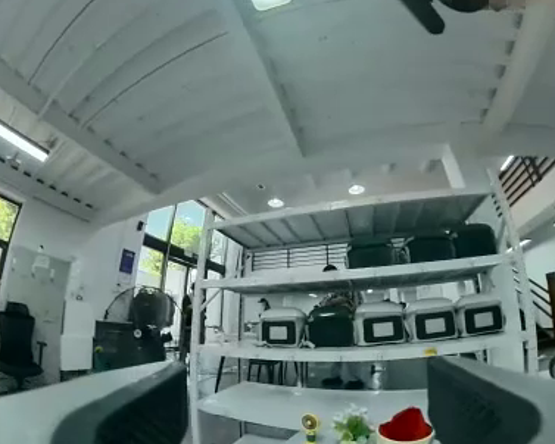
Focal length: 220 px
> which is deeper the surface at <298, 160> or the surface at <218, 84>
the surface at <298, 160>
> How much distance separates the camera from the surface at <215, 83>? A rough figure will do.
1.7 m
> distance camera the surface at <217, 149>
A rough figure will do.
2.4 m
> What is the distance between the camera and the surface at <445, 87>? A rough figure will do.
1.5 m
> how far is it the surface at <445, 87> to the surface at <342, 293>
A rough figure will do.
2.0 m
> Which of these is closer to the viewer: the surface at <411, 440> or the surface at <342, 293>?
the surface at <411, 440>
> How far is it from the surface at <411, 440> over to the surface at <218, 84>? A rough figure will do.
2.4 m
